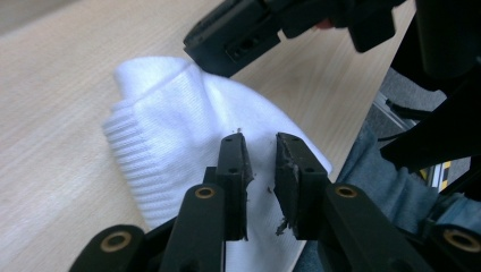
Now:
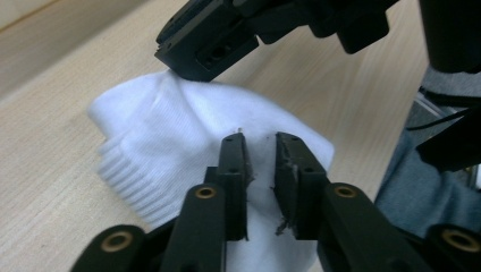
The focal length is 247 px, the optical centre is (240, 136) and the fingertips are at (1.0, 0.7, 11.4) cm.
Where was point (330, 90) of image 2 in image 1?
[301, 79]
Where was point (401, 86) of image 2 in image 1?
[364, 83]
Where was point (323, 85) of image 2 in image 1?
[295, 74]
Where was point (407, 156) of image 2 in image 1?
[369, 151]
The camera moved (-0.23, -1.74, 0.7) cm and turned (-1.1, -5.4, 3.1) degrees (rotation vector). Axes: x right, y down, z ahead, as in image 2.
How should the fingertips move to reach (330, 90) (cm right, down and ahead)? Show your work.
Match in image 1: (301, 79)
Lens distortion: small
With the camera's turn undone = (301, 79) rotated by (1.1, 5.4, -3.1) degrees = (323, 68)
Shift in y = 68 − 90 = -22 px
Pixels from centre = 68 − 136 = -68 px
Depth = (focal length × move down − pixels from centre × move ahead) / shift = (247 × (-1.74) − (-68) × 0.7) / (-22) = (-429.78 − (-47.6)) / (-22) = -382.18 / (-22) = 17.4 cm
Right of the camera = (x − centre x) × depth / focal length = (330 − 240) × 17.4 / 247 = 6.3 cm
Down from the camera = (y − centre y) × depth / focal length = (90 − 136) × 17.4 / 247 = -3.2 cm
Offset = (right, down, depth) − fingertips = (6.3, -3.2, 17.4) − (1.0, 0.7, 11.4) = (5.3, -3.9, 6.0) cm
Would the fingertips close on that exact spot? no
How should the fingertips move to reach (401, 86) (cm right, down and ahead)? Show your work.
Match in image 1: (364, 83)
Lens distortion: small
With the camera's turn undone = (364, 83) rotated by (1.1, 5.4, -3.1) degrees = (392, 67)
Shift in y = 67 − 86 = -19 px
Pixels from centre = 67 − 136 = -69 px
Depth = (focal length × move down − pixels from centre × move ahead) / shift = (247 × (-1.74) − (-69) × 0.7) / (-19) = (-429.78 − (-48.3)) / (-19) = -381.48 / (-19) = 20.1 cm
Right of the camera = (x − centre x) × depth / focal length = (401 − 240) × 20.1 / 247 = 13.1 cm
Down from the camera = (y − centre y) × depth / focal length = (86 − 136) × 20.1 / 247 = -4.1 cm
Offset = (right, down, depth) − fingertips = (13.1, -4.1, 20.1) − (1.0, 0.7, 11.4) = (12.1, -4.8, 8.7) cm
Would the fingertips close on that exact spot? no
